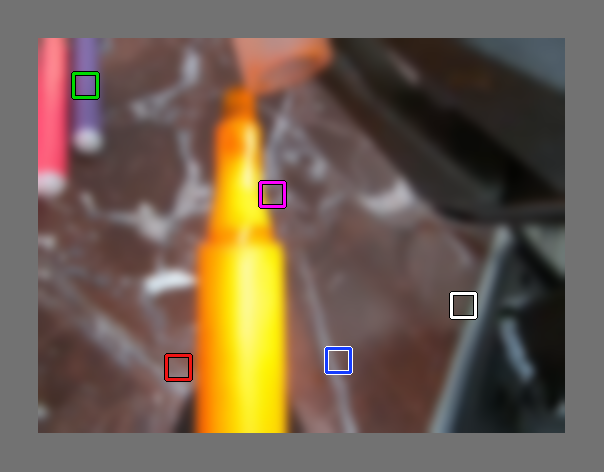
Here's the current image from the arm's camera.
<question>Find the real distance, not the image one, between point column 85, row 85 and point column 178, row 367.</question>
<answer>Approximately 15.5 cm.</answer>
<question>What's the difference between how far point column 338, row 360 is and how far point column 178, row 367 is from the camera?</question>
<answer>Approximately 4.9 cm.</answer>
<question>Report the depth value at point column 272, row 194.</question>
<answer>Approximately 25.4 cm.</answer>
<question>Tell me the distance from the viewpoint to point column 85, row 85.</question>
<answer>Approximately 19.8 cm.</answer>
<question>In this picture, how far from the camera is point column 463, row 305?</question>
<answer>Approximately 30.4 cm.</answer>
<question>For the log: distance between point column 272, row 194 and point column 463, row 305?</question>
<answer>Approximately 15.9 cm.</answer>
